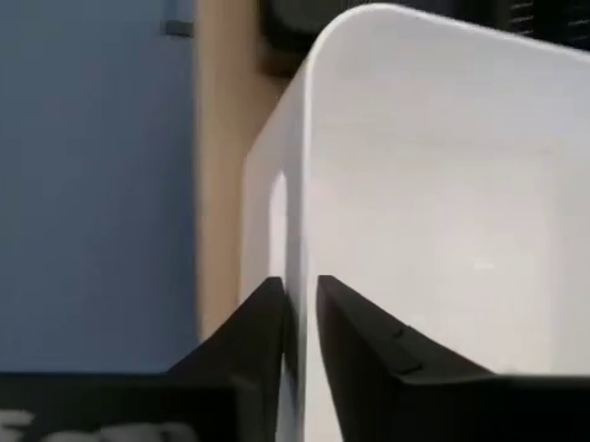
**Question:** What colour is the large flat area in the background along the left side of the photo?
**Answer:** Blue

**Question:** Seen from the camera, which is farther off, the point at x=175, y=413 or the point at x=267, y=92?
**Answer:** The point at x=267, y=92

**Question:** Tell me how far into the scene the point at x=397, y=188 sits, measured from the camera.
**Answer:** 6.9 in

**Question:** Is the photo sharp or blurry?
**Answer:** The photo is fairly blurry, especially in the background.

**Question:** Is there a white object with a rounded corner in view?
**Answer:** Yes

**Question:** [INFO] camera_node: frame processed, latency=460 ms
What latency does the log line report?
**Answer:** The log line reports a latency of 460 ms.

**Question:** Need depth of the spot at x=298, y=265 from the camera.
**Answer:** 3.8 in

